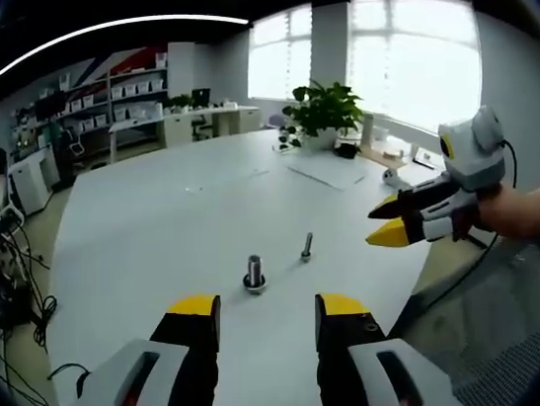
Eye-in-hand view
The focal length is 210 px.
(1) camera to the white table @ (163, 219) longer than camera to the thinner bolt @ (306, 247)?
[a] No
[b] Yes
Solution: b
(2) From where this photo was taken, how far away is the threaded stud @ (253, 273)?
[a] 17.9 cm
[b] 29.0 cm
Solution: b
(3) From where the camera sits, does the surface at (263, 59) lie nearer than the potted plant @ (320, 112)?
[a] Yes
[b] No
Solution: b
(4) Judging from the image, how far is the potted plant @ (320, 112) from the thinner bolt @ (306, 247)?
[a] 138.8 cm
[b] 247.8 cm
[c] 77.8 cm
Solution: c
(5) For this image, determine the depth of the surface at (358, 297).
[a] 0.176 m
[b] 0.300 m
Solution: b
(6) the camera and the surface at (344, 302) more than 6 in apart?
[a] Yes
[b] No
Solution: b
